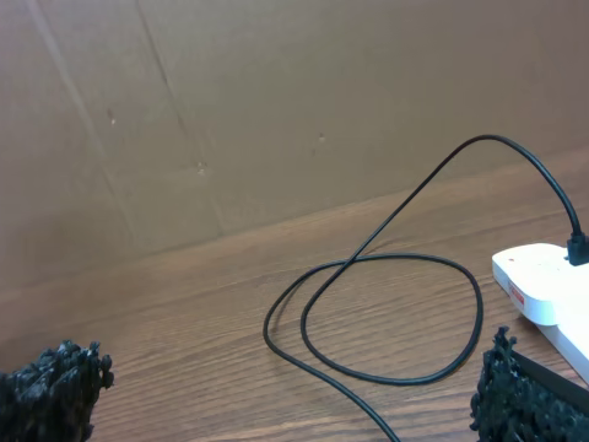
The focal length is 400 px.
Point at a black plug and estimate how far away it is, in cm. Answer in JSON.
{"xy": [581, 247], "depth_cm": 31.2}
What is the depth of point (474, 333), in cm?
32.3
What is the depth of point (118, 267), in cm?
66.5
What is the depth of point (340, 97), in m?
0.57
